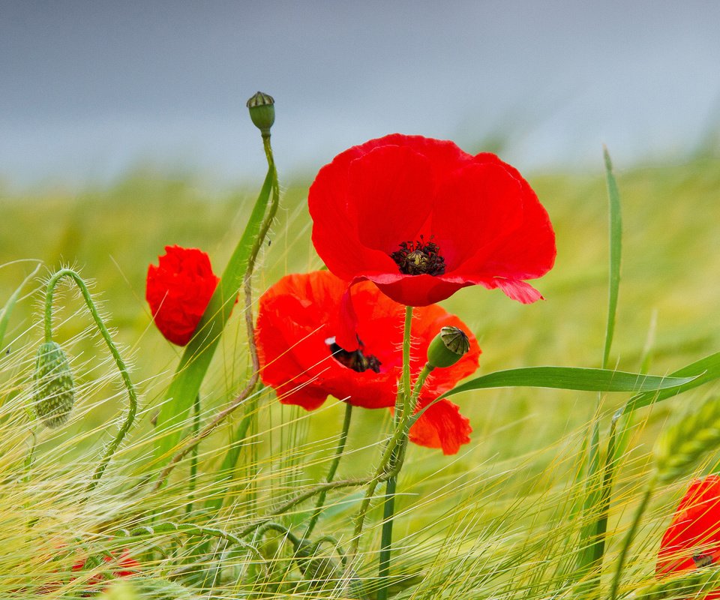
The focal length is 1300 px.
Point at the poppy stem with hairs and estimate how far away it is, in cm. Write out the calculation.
Pixel: (112, 352)
Edge pixels: (65, 268), (117, 448)
Size in the image = sqrt((117 - 65)^2 + (448 - 268)^2) = 187 px
Physical size: about 5.2 cm
Distance from the camera = focal length * physical size / size in the image = 1300 * 5.2 / 187 = 36.1 cm
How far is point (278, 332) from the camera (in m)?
0.37
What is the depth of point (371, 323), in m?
0.40
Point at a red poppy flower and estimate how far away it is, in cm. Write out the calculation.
Pixel: (430, 221)
Edge pixels: (308, 199), (553, 244)
Size in the image = sqrt((553 - 308)^2 + (244 - 199)^2) = 249 px
Physical size: about 6.7 cm
Distance from the camera = focal length * physical size / size in the image = 1300 * 6.7 / 249 = 35.0 cm
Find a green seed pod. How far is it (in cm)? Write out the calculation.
Pixel: (52, 385)
Edge pixels: (50, 342), (55, 427)
Size in the image = sqrt((55 - 50)^2 + (427 - 342)^2) = 85 px
Physical size: about 2.3 cm
Distance from the camera = focal length * physical size / size in the image = 1300 * 2.3 / 85 = 35.2 cm
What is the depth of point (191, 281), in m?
0.40
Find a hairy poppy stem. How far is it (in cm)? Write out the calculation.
Pixel: (250, 324)
Edge pixels: (157, 489), (268, 135)
Size in the image = sqrt((268 - 157)^2 + (489 - 135)^2) = 371 px
Physical size: about 10.5 cm
Distance from the camera = focal length * physical size / size in the image = 1300 * 10.5 / 371 = 36.8 cm
